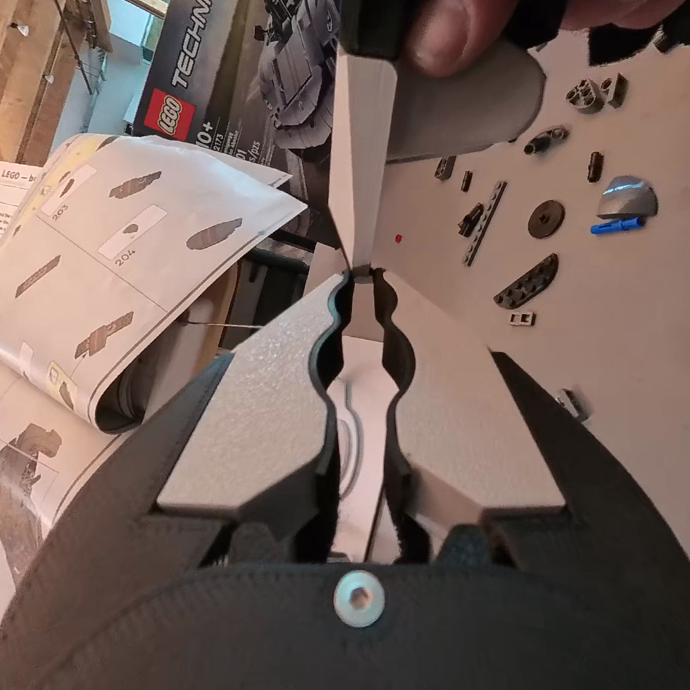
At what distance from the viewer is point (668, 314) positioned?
6.62 inches

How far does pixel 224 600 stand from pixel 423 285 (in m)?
0.316

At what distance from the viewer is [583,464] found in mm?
69

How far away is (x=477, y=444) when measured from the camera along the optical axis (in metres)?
0.073

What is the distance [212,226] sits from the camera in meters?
0.300

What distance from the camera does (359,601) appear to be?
55 mm

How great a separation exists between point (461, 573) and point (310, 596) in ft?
0.062

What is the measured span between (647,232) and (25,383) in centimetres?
41.8

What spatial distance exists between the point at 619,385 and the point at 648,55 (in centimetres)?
17.6

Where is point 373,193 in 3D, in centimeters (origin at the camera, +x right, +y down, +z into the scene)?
(0.9, -4.6, 11.8)

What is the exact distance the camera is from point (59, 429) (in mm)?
294

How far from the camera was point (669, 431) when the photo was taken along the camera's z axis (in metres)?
0.161

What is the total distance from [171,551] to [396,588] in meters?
0.032

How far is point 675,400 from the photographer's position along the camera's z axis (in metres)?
0.161

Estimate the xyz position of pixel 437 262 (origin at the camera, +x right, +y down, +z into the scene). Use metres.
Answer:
(0.079, -0.071, 0.332)

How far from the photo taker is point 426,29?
9.3 centimetres

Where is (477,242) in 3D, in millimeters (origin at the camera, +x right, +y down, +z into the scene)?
(98, -76, 288)

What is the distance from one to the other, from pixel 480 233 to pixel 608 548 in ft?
0.857
